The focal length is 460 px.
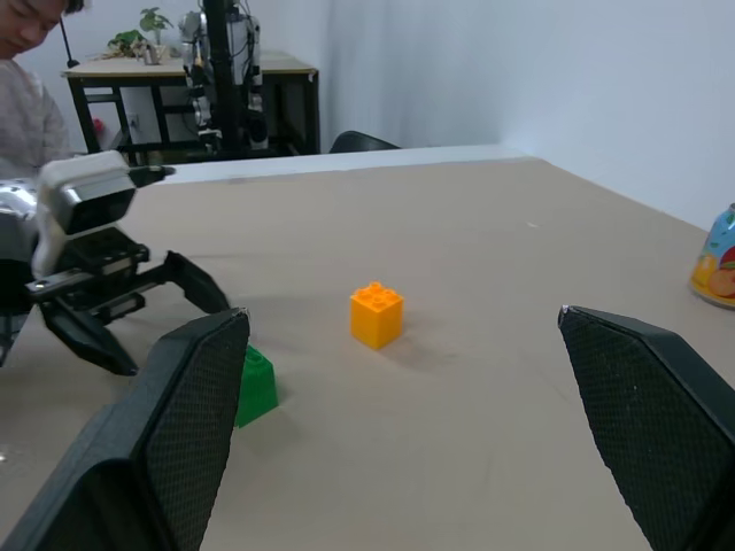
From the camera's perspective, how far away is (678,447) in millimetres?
65

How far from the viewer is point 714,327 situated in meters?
0.38

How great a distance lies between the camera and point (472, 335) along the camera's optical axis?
14.11 inches

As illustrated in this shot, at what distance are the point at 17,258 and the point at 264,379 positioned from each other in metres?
0.18

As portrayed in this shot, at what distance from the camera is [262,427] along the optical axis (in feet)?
0.89

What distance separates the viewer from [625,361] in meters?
0.08

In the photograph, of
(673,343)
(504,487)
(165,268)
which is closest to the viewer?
(673,343)

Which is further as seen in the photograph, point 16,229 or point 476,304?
point 476,304

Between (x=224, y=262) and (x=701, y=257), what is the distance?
1.493ft

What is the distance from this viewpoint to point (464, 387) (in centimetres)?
30.6

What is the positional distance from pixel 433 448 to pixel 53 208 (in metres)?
0.26

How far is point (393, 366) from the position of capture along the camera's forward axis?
0.33 m

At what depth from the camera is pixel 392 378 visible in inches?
12.35

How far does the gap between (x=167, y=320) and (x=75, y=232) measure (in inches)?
4.34

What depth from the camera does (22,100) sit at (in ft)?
3.27

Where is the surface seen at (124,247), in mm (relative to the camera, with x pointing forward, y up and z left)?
(296, 19, 157)

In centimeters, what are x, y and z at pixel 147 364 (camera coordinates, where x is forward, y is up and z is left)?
(6.9, -1.4, 3.3)

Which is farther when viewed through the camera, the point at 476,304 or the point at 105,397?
the point at 476,304

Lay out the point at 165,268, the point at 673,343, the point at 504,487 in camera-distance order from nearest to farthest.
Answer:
the point at 673,343, the point at 504,487, the point at 165,268

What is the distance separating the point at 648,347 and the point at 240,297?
0.36 m

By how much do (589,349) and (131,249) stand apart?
0.29 m

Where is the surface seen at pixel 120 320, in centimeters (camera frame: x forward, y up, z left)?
(35.6, -3.6, 19.2)
